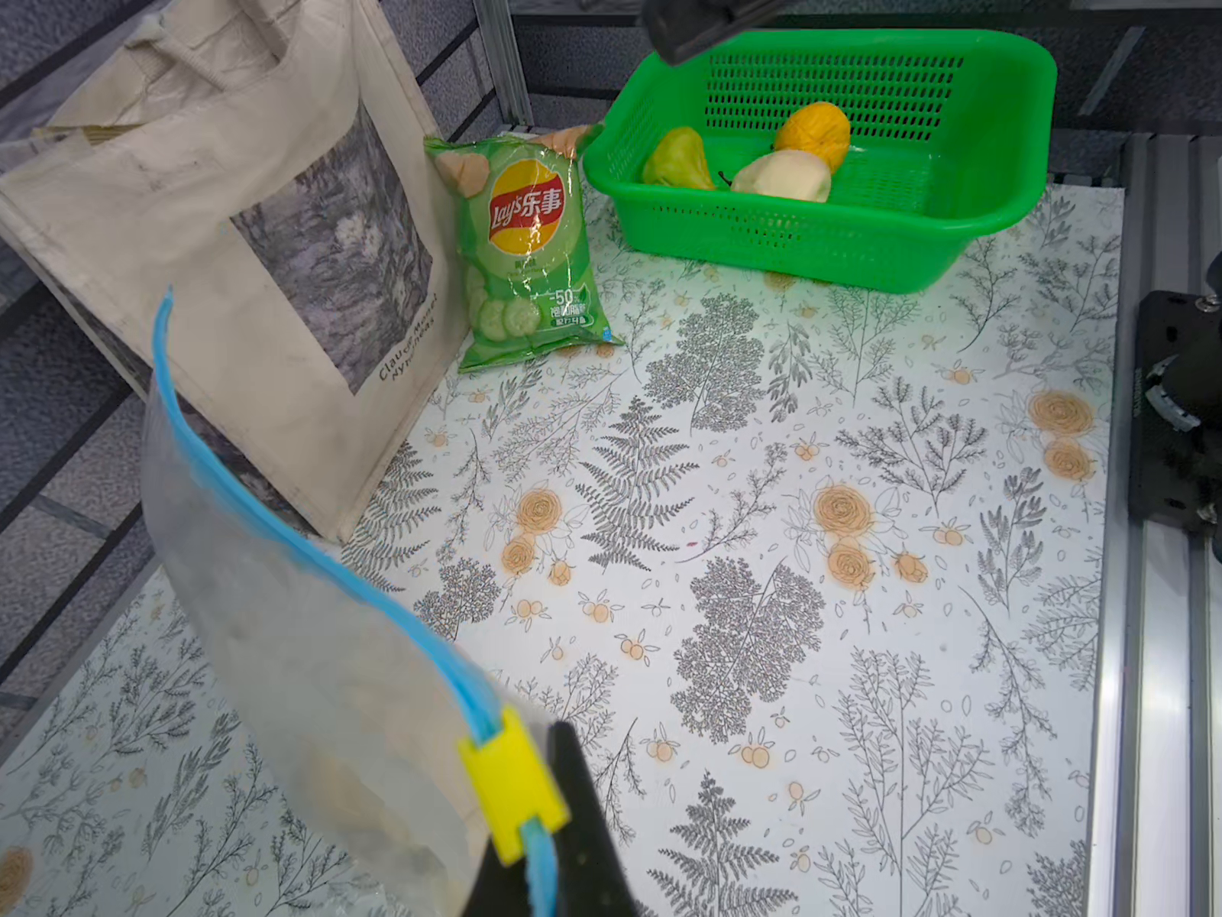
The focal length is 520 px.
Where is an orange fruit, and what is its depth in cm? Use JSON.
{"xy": [813, 132], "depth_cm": 51.1}
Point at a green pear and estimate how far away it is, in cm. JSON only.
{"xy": [675, 159], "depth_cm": 54.0}
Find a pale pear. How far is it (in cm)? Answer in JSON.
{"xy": [783, 176], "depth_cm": 48.1}
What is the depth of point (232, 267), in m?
0.33
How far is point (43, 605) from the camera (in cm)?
46.7
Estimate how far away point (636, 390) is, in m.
0.48
